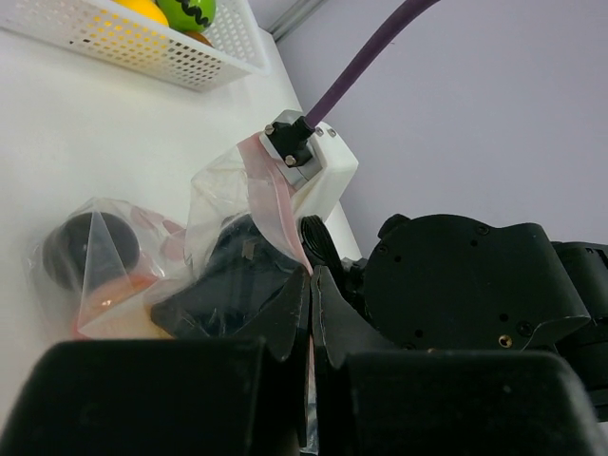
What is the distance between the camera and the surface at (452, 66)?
about 0.676m

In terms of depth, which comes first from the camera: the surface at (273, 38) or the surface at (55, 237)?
the surface at (55, 237)

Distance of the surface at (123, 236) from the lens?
about 0.326m

